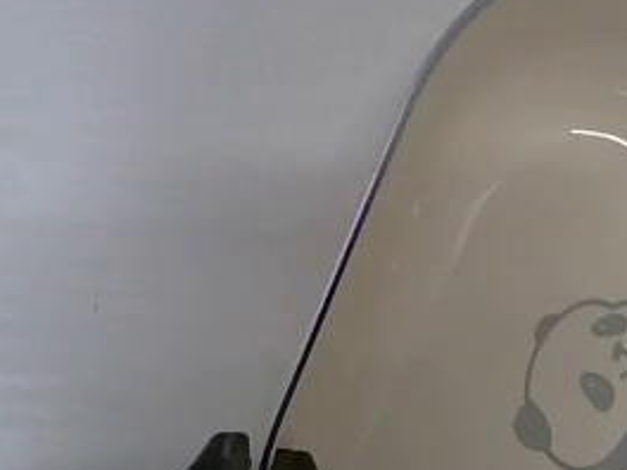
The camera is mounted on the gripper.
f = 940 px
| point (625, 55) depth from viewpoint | 191 millimetres |
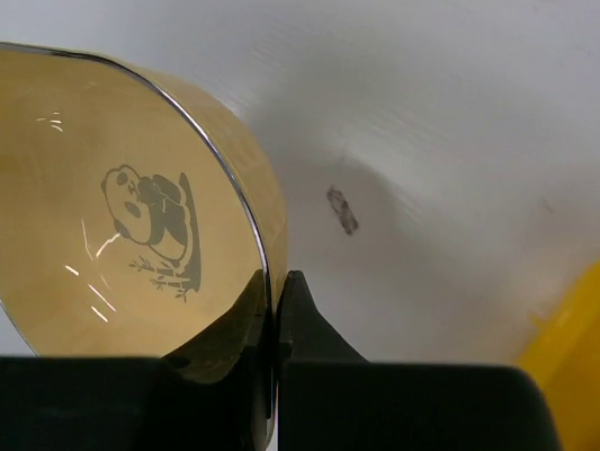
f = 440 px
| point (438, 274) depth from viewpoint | 263 millimetres |
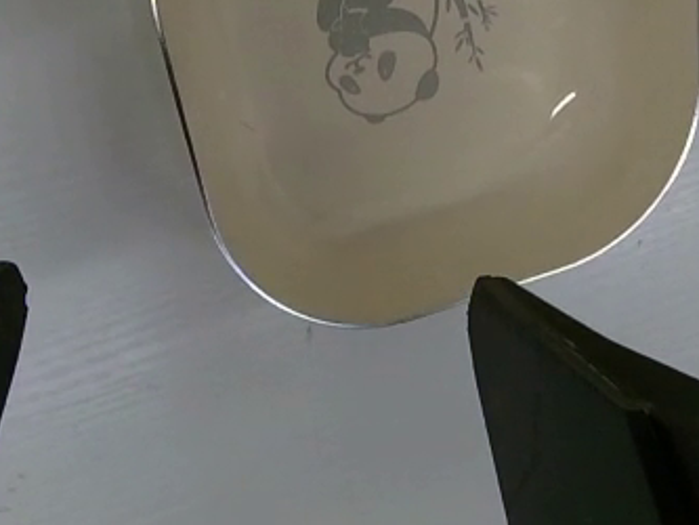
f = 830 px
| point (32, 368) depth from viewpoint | 245 millimetres |
